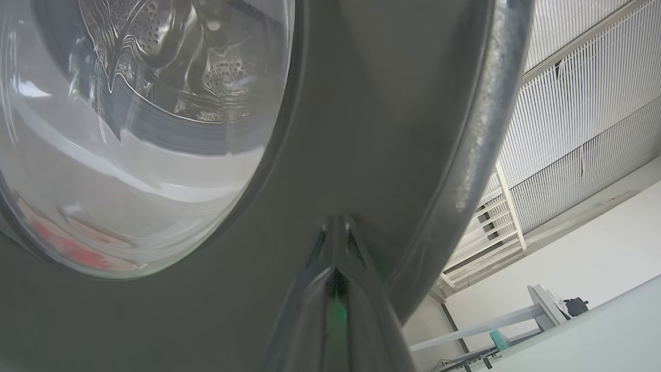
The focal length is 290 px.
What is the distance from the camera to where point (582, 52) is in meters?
1.441

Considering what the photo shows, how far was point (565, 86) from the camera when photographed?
155.0 centimetres

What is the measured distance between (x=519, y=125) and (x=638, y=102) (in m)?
0.780

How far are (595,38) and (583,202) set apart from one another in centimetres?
122.7

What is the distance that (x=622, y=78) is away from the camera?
152.5cm

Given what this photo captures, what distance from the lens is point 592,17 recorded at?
1.345 metres

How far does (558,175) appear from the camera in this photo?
191.9cm

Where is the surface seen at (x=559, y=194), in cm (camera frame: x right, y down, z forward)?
(171.1, 6.0, 202.1)

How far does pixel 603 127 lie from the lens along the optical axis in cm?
171.1

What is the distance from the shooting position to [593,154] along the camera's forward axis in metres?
1.822

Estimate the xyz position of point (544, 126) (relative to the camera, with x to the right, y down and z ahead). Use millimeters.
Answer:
(1321, -367, 1690)

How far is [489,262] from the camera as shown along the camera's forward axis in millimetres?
2228

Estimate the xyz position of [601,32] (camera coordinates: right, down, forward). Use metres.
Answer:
(1.403, -0.800, 1.380)

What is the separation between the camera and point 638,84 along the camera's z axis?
153.9cm
